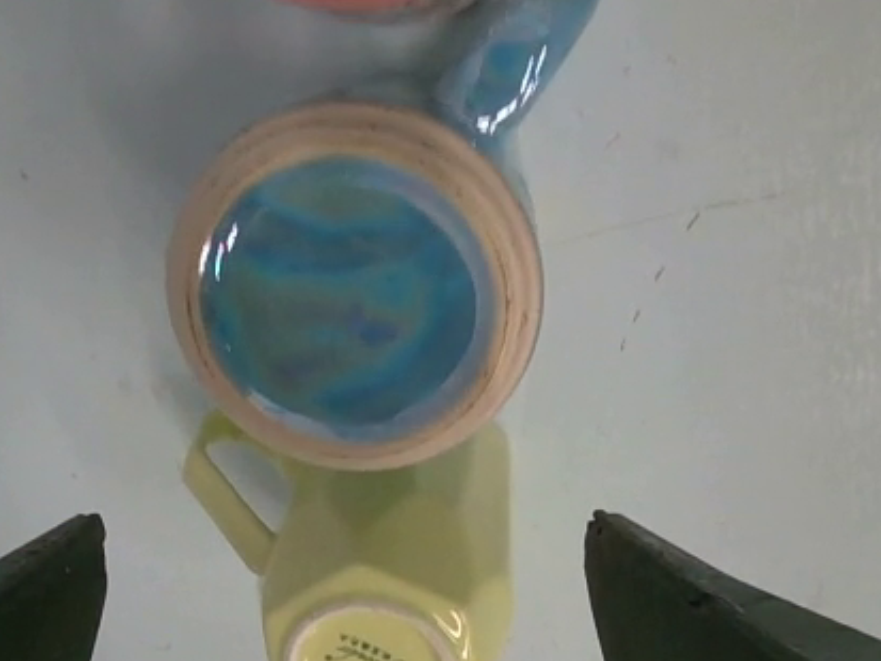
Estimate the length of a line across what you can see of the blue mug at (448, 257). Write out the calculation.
Physical size ≈ 6.9 cm
Edges: (344, 93), (521, 372)
Size in pixels = √((521 − 344)² + (372 − 93)²) = 330 px
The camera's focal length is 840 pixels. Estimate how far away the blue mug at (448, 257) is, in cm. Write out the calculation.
Distance = focal length × physical size ÷ size in pixels = 840 × 6.9 ÷ 330 = 17.6 cm
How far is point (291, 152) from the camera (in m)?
0.17
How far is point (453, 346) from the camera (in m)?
0.18
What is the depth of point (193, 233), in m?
0.18
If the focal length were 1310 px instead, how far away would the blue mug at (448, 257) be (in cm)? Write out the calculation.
Distance = focal length × physical size ÷ size in pixels = 1310 × 6.9 ÷ 330 = 27.4 cm
